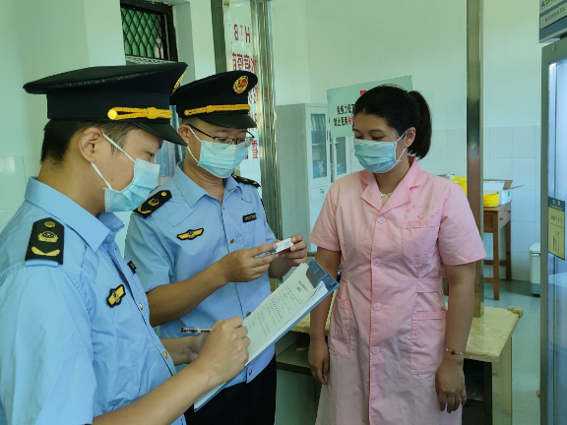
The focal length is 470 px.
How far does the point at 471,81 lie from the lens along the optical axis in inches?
71.3

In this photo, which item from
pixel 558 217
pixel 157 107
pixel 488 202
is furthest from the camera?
pixel 488 202

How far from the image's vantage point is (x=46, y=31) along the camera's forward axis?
116 inches

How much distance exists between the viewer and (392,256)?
4.90 feet

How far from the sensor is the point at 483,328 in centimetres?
185

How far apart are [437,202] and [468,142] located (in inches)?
19.5

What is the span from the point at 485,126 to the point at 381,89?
4.16 metres

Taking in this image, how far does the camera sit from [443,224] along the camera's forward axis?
1.47 meters

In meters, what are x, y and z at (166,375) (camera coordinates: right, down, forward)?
(-0.25, 0.35, 1.00)

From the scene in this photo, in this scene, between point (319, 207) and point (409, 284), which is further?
point (319, 207)

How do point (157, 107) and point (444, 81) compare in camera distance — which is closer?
point (157, 107)

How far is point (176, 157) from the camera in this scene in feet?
14.4

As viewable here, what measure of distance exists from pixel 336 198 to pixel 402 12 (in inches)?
159

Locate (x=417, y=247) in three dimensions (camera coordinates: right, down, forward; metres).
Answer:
(0.42, 0.11, 1.47)

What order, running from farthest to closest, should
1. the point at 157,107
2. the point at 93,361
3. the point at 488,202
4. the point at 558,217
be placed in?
1. the point at 488,202
2. the point at 558,217
3. the point at 157,107
4. the point at 93,361

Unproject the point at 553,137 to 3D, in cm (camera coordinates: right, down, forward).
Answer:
(80, -22, 138)

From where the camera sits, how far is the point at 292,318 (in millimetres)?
1047

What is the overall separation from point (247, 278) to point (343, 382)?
0.54 metres

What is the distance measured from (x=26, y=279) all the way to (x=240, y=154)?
94cm

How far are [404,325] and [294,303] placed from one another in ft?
1.72

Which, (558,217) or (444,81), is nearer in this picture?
(558,217)

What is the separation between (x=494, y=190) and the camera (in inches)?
185

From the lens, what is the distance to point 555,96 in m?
1.36
